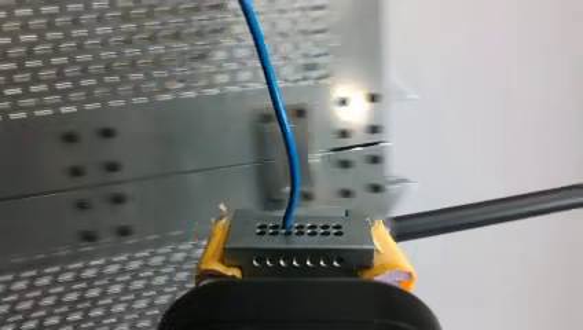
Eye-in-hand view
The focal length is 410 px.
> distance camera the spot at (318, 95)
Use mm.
Roughly 387 mm
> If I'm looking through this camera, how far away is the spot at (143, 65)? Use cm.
Roughly 35.7 cm
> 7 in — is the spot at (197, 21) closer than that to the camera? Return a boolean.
False
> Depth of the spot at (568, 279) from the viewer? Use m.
Roughly 0.513 m
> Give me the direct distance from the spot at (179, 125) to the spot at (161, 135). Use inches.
Roughly 0.7 in
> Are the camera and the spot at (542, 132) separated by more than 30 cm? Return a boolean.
True
